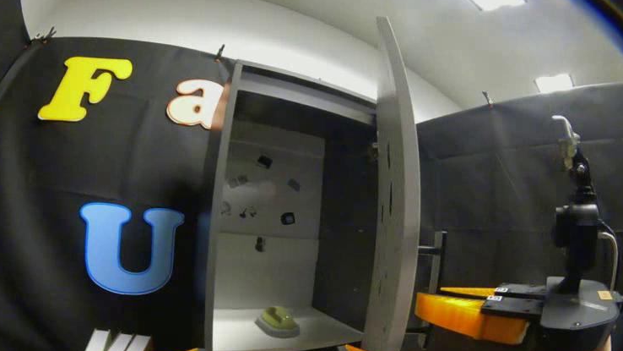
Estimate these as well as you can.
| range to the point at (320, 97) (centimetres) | 64.9 |
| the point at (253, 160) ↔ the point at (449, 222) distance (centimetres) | 93.8 |
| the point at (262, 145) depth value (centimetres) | 84.3 |
